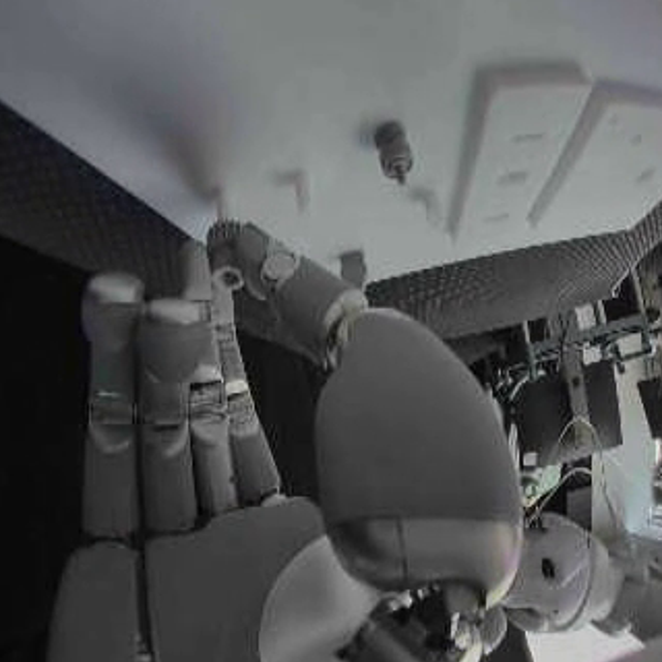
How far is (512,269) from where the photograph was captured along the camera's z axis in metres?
0.283

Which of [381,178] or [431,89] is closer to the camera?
[431,89]

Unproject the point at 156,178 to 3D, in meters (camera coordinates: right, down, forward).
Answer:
(-0.081, -0.059, 0.108)

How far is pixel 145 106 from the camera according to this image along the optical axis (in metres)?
0.075

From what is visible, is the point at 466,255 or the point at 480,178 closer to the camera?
the point at 480,178

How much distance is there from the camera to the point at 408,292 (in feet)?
1.020

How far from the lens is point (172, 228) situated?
0.149m

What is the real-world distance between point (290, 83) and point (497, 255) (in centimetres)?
23.6

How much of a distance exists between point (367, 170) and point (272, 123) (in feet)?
0.173

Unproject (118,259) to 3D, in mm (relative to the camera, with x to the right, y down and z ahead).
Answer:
(-150, -43, 160)

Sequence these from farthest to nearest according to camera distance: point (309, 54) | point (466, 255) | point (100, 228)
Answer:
point (466, 255), point (100, 228), point (309, 54)

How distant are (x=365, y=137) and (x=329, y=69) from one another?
0.034m

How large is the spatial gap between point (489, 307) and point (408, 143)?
0.378 m

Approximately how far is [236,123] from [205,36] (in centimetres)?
3.4

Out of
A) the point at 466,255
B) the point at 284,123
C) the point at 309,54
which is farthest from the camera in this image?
the point at 466,255

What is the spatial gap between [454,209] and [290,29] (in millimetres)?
133

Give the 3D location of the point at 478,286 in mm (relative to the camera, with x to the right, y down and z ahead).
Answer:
(182, -44, 320)

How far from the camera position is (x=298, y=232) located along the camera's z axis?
0.571ft

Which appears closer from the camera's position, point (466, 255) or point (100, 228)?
point (100, 228)

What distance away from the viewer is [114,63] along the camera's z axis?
0.185ft

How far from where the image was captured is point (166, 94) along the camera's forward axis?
0.074 m

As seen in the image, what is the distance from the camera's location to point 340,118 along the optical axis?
10.2cm

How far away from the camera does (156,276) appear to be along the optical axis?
193mm
